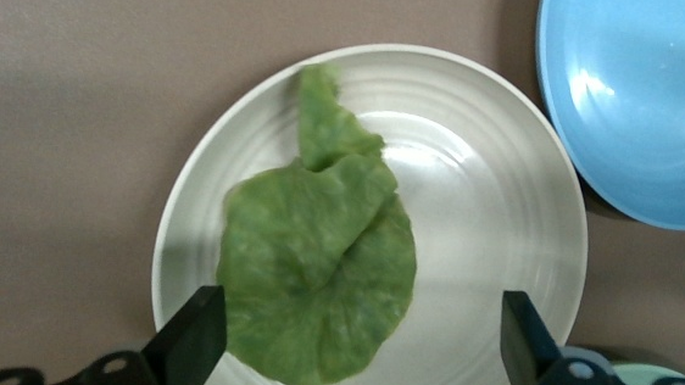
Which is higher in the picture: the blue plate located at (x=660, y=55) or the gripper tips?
the blue plate located at (x=660, y=55)
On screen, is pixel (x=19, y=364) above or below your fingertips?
below
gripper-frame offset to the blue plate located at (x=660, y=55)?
15.9 cm to the right, 9.7 cm up, 10.8 cm forward
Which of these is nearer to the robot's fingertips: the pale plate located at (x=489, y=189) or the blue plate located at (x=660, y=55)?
the pale plate
